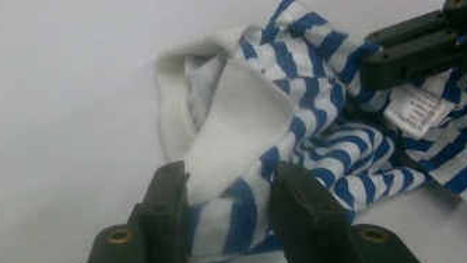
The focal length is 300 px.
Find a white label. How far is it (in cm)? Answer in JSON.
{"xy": [417, 109], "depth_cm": 16.6}
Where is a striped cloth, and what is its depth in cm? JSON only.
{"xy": [255, 80], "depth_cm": 11.2}
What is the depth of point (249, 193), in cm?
9.6
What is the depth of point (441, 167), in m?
0.182
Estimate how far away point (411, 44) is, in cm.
15.2
